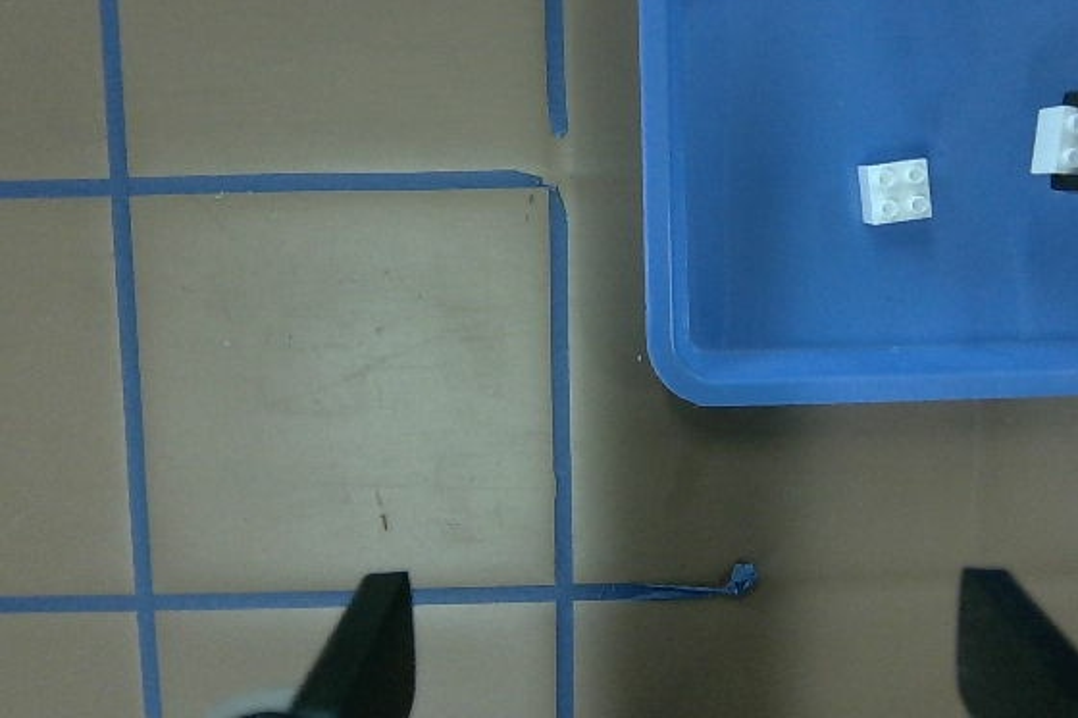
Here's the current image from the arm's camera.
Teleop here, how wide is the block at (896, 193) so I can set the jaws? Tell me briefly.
It's about 1.4 in across.
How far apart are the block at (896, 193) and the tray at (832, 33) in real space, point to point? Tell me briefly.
Looks like 3.7 in.
